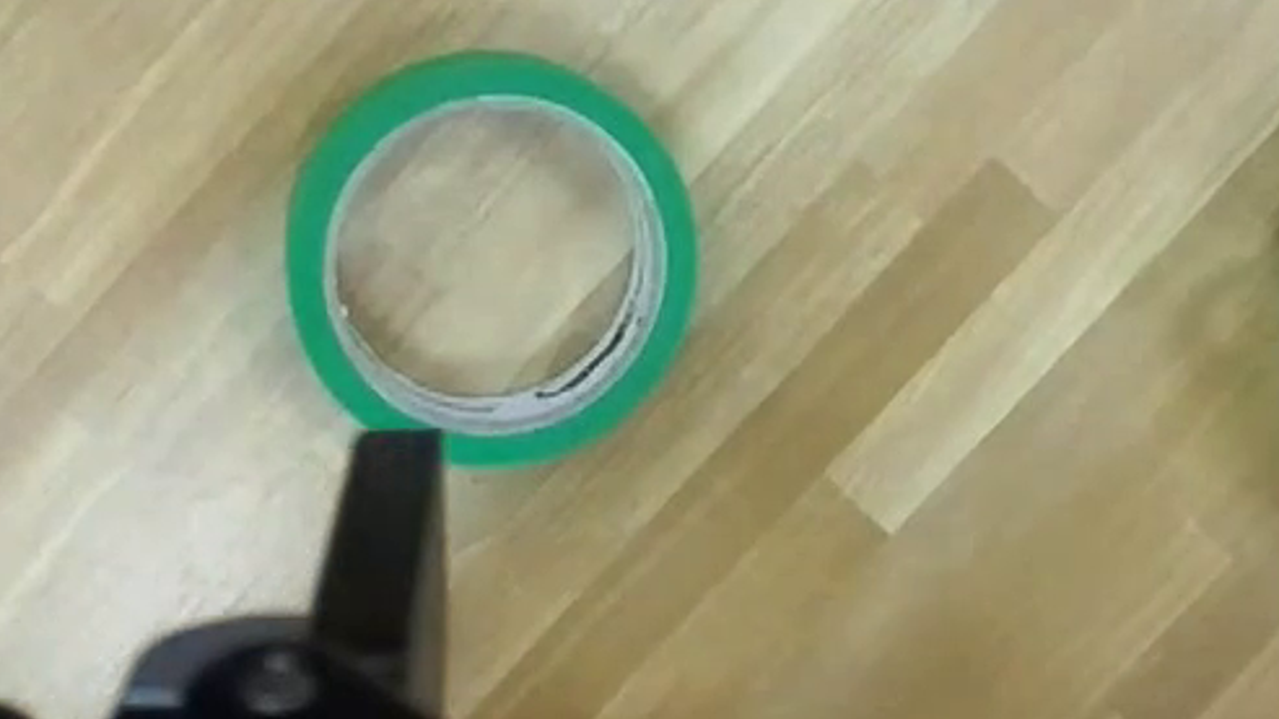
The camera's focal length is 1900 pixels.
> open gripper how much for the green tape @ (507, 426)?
Probably around 98 mm.
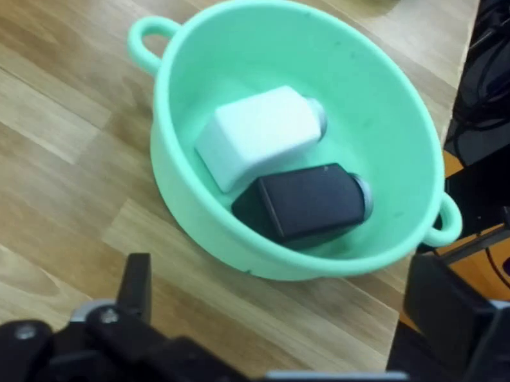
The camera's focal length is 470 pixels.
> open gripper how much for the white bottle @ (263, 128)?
Probably around 40 mm.
